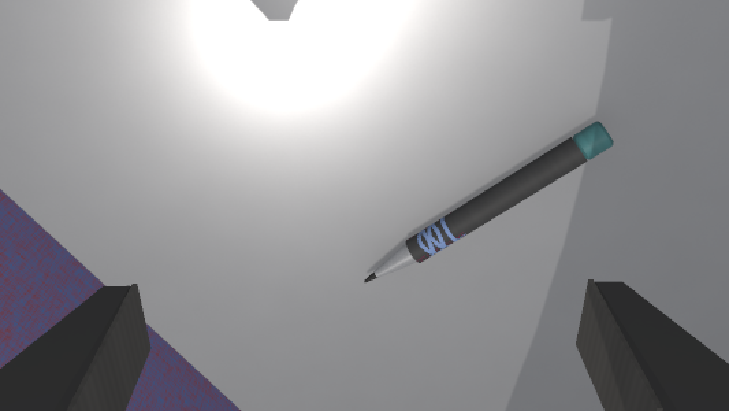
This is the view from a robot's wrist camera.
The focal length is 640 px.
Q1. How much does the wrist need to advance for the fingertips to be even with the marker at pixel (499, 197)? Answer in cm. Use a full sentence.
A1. Counting only the direction the gripper points, the marker at pixel (499, 197) is ahead of the jaw tips by 12 cm.

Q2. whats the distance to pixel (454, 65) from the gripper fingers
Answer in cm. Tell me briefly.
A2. Straight-line range from the fingertips to pixel (454, 65): 13 cm.

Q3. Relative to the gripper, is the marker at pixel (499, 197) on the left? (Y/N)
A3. N

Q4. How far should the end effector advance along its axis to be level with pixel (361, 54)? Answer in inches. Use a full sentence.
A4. The approach depth from the fingertips to pixel (361, 54) is about 5 in.

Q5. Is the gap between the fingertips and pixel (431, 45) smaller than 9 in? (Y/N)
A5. Y

